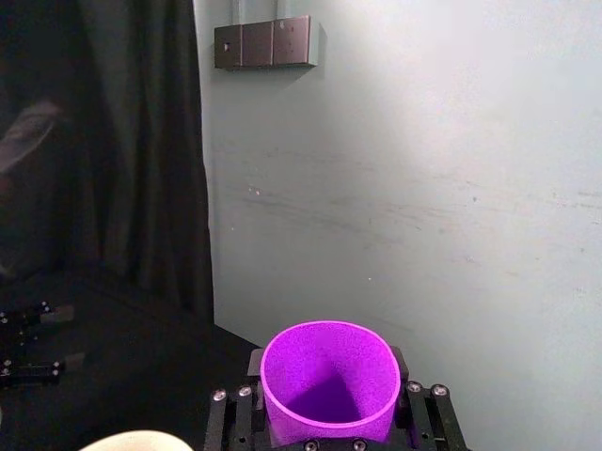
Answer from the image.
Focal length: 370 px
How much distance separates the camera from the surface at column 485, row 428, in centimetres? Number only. 73.7
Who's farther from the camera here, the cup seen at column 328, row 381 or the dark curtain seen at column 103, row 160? dark curtain
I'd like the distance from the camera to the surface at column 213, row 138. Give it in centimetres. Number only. 99.3
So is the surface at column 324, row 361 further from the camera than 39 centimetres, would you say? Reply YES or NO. NO
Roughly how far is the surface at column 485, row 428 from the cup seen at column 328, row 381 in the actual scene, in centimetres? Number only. 76.2
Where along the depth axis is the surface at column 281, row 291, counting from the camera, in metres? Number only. 0.964
